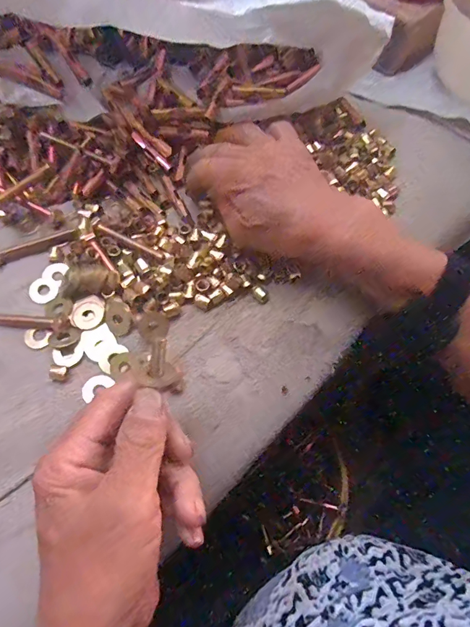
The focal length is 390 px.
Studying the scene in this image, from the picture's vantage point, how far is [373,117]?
38.5cm

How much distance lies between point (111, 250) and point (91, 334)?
2.64 inches

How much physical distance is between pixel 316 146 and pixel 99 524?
32.9 centimetres

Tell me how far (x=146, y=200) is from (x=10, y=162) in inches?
4.59

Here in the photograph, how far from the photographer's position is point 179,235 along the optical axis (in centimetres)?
30.5

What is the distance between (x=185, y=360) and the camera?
26.4cm

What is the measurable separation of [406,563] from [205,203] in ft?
1.016

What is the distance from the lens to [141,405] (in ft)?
0.621

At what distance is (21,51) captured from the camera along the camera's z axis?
34.6 cm

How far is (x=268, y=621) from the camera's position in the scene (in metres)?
0.271

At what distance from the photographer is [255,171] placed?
0.260 meters

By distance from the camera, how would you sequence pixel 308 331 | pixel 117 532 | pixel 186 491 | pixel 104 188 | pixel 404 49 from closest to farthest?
pixel 117 532
pixel 186 491
pixel 308 331
pixel 104 188
pixel 404 49

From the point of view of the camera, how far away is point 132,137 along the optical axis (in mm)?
334

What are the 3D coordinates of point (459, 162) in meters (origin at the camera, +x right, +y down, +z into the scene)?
(0.204, -0.137, 0.356)

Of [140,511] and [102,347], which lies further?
[102,347]

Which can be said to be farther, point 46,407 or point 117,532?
point 46,407

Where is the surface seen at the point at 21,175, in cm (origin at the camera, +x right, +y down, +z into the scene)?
(-17.6, -11.4, 32.3)

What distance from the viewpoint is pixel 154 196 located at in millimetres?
324

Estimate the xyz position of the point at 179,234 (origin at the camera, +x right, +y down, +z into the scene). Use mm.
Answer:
(-43, -62, 307)

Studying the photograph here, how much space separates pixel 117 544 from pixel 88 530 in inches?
0.53

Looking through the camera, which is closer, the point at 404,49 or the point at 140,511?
the point at 140,511

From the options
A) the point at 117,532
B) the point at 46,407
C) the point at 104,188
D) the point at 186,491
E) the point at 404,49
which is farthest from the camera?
the point at 404,49

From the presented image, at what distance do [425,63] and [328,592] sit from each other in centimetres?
44.8
